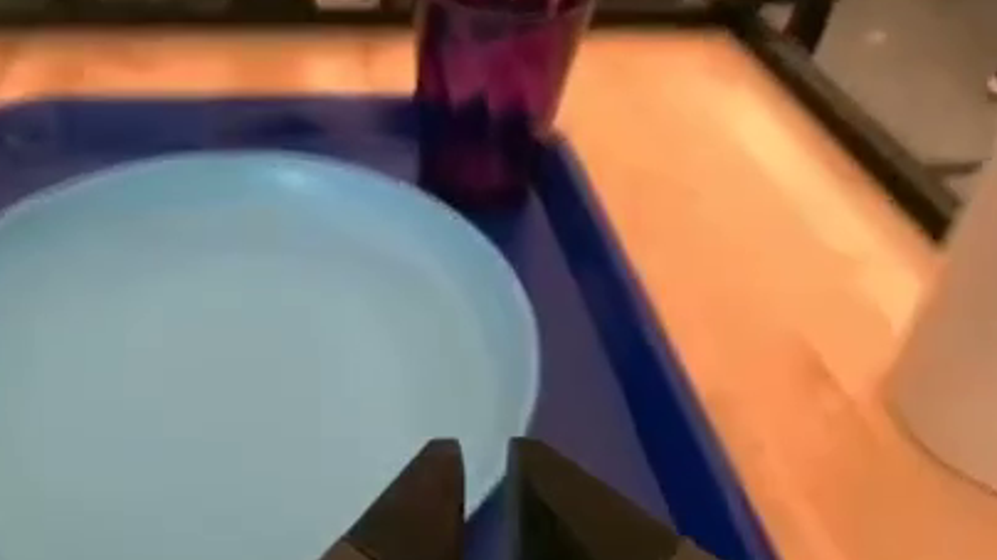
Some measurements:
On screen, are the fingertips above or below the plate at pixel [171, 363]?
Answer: below
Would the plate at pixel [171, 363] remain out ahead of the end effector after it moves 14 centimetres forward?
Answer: yes
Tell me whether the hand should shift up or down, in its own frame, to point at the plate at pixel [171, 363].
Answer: down
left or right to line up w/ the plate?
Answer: left
